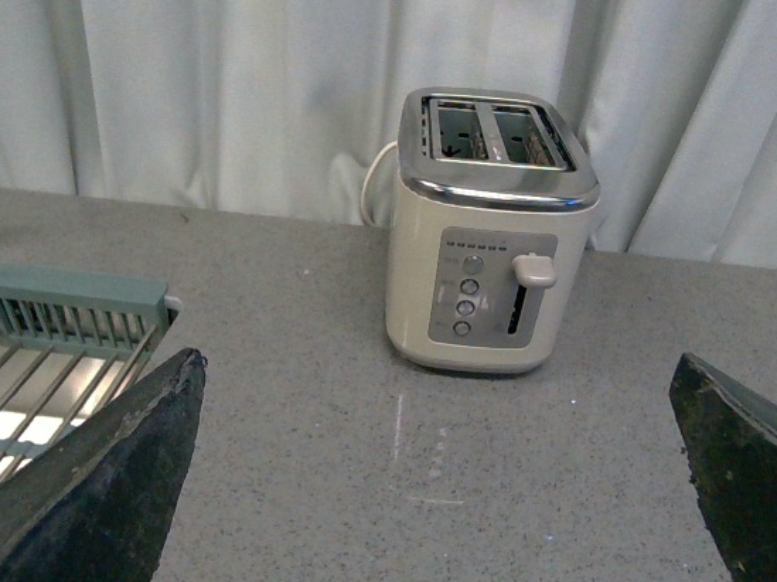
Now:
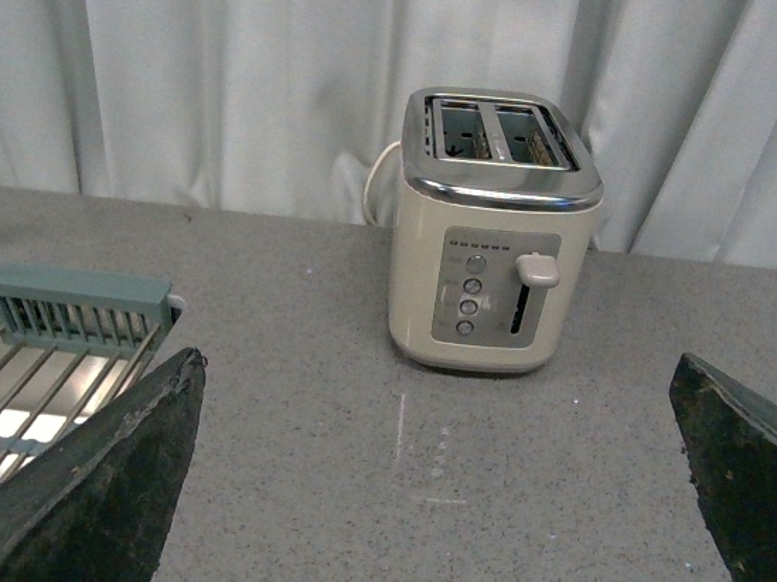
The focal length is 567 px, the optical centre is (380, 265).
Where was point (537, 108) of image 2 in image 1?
[533, 108]
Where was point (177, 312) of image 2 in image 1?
[174, 313]
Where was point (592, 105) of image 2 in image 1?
[589, 105]
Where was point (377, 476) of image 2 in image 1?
[374, 477]
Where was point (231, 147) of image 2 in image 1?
[228, 148]
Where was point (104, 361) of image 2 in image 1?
[100, 363]
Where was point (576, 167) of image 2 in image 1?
[573, 167]
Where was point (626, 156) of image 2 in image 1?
[623, 156]
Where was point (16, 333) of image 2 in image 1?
[12, 335]
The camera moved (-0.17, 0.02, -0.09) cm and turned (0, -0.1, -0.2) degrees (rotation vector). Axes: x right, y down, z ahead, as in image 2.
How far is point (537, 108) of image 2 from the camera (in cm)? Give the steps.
Match in image 1: (533, 108)
Lens distortion: small
With the camera's turn undone = (533, 108) rotated by (0, 0.1, 0.2) degrees = (535, 108)
Parallax in x = 535 − 537 = -2 px, too small to triangulate
Estimated depth ≈ 53.6 cm
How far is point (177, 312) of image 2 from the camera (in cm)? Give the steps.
Match in image 1: (174, 313)
Lens distortion: small
With the camera's turn undone = (174, 313) rotated by (0, 0.1, 0.2) degrees = (175, 312)
Parallax in x = 175 − 177 = -2 px, too small to triangulate
Estimated depth ≈ 56.4 cm
